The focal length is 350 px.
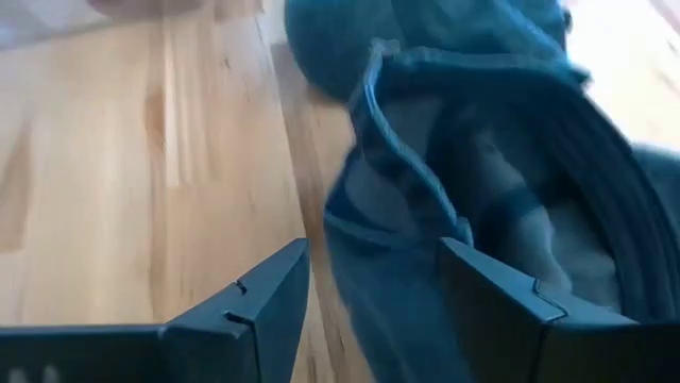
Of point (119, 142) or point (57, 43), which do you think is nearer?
point (119, 142)

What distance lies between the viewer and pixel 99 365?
0.04 metres

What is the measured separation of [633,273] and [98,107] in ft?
1.24

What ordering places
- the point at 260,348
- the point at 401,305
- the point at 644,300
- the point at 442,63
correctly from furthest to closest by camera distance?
the point at 644,300
the point at 442,63
the point at 401,305
the point at 260,348

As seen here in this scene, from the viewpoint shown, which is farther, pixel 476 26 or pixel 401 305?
pixel 476 26

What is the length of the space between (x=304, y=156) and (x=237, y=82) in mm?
89

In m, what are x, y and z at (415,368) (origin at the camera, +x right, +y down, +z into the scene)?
(0.026, 0.066, 0.128)

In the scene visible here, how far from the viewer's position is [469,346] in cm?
8.5

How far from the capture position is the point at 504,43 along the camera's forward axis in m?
0.20

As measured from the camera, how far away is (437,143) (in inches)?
7.30

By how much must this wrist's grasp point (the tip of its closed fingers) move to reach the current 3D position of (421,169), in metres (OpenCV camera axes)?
(0.014, -0.026, 0.006)

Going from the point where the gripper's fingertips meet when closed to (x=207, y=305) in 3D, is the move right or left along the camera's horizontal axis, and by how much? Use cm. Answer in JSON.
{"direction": "left", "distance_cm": 3.6}

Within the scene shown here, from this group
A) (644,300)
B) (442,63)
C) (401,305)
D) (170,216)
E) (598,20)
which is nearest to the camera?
(401,305)

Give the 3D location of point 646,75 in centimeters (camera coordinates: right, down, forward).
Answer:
(22.2, -8.7, 25.2)

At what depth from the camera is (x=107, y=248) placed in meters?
0.22

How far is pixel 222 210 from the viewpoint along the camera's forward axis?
0.736 feet

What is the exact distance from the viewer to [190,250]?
214 millimetres

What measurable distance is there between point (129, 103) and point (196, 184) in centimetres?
9.8

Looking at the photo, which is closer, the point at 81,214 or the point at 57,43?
the point at 81,214

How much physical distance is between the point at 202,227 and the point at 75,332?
0.649ft

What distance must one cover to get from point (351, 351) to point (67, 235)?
0.20m

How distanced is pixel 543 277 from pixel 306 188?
143mm

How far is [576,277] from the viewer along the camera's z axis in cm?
18.8

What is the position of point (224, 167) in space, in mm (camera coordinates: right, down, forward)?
(-85, -17, 237)

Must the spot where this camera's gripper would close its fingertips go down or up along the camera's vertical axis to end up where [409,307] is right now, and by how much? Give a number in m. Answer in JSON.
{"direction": "down", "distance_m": 0.025}

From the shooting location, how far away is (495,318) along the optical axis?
0.07 metres

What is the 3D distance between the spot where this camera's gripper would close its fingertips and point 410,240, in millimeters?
22
